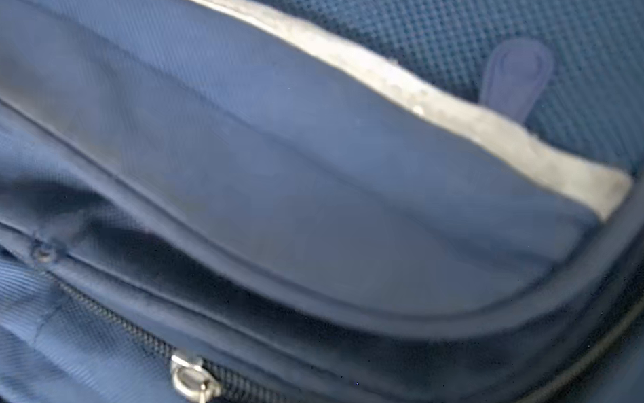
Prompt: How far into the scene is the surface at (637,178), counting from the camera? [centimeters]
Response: 10.9 cm.

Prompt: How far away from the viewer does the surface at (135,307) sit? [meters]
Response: 0.108 m.

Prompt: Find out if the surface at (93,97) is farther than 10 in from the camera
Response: No.

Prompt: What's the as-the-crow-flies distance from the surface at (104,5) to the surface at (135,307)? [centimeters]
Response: 7.6 cm.

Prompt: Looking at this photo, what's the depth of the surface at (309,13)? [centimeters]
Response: 11.4 cm.

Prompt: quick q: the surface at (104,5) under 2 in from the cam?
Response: No.

